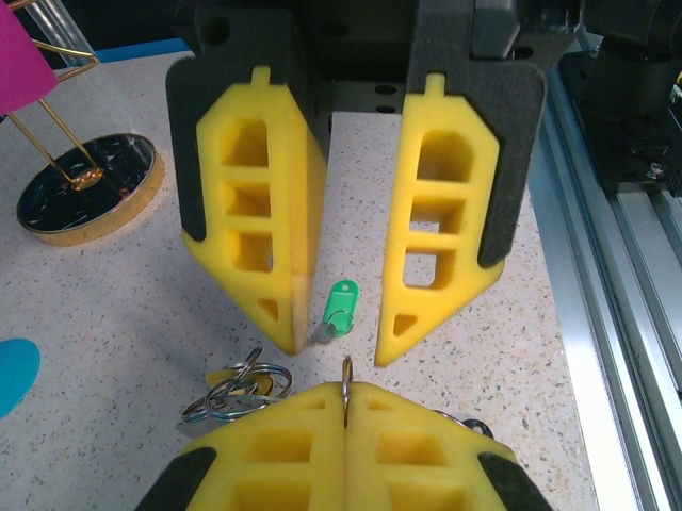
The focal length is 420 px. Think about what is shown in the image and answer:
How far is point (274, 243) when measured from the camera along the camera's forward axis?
9.2 centimetres

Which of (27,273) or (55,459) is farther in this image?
(27,273)

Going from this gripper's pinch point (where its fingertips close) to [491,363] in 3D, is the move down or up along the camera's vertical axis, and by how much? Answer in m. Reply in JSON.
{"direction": "down", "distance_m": 0.036}

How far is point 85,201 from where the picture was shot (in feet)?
1.370

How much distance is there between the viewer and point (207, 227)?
93 mm

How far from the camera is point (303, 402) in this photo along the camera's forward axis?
81mm

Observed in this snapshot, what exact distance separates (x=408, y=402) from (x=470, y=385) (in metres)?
0.198

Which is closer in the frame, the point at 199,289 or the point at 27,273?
the point at 199,289

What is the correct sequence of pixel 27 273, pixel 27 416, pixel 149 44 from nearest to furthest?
pixel 27 416
pixel 27 273
pixel 149 44

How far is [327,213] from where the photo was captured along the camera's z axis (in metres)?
0.373

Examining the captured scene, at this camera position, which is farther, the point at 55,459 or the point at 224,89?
the point at 55,459

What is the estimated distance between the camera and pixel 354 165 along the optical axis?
0.405m

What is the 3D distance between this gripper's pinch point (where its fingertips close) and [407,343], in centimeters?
2.0

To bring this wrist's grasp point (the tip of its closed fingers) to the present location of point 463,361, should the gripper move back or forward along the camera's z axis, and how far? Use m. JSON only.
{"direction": "forward", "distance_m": 0.176}

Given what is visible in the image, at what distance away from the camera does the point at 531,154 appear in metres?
0.080

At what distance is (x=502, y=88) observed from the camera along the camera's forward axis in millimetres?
77

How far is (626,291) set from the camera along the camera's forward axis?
0.907ft

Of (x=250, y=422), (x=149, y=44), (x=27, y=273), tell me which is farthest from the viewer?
(x=149, y=44)

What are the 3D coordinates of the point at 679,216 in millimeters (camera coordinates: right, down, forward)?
(250, -28, 303)

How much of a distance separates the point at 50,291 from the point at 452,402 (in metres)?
0.364

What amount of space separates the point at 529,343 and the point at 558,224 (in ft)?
0.384

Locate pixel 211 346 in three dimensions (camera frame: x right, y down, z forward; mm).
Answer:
(-98, 69, 313)

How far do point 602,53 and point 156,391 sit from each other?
0.440 m

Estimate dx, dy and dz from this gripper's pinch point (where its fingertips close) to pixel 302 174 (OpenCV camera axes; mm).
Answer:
(-11, -54, 7)

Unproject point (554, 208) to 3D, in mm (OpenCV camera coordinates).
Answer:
(176, -39, 340)

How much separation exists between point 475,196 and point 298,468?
0.059 m

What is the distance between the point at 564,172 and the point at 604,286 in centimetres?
11.5
